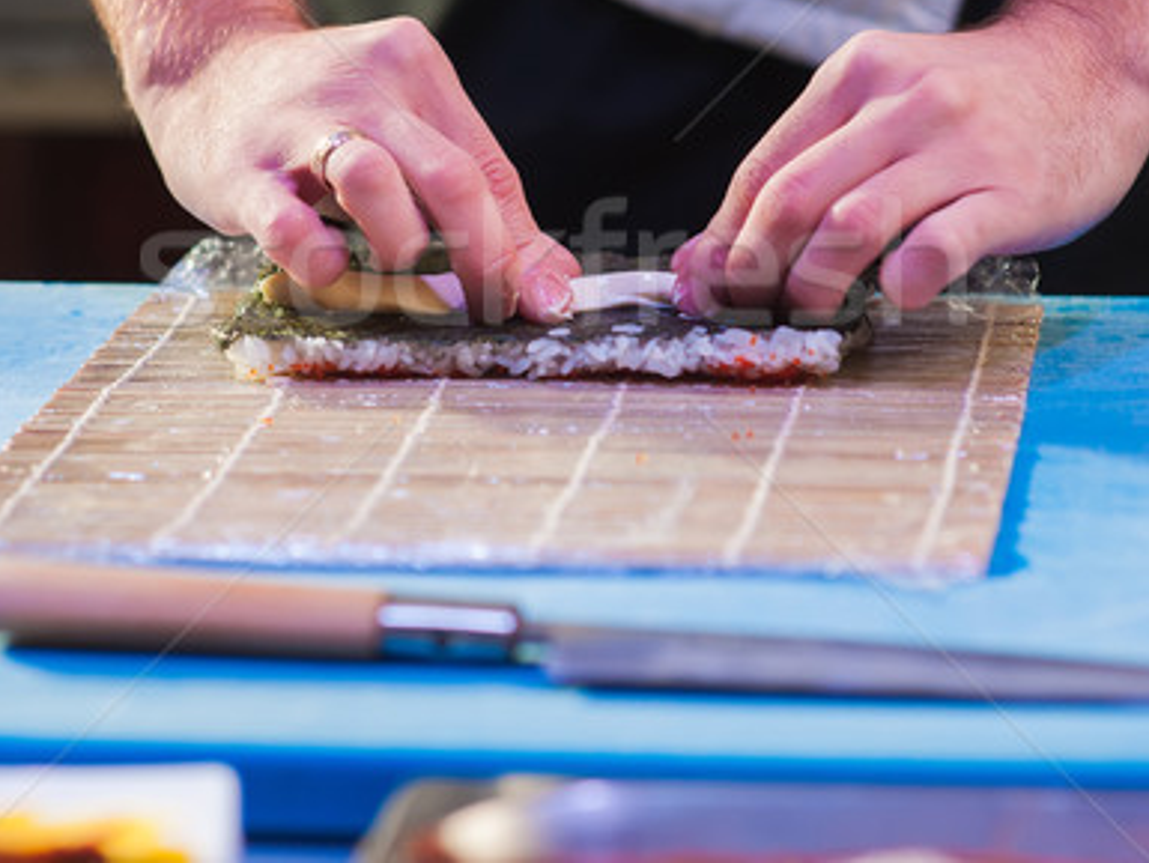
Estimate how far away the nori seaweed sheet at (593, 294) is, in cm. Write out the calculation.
Edge pixels: (242, 306), (870, 302)
Actual span ~ 16.8 cm
Span in the image = sqrt((870 - 242)**2 + (306 - 302)**2) = 628 px
Focal length ~ 5510 px
Distance from the camera = focal length * actual span / span in the image = 5510 * 16.8 / 628 = 147.4 cm
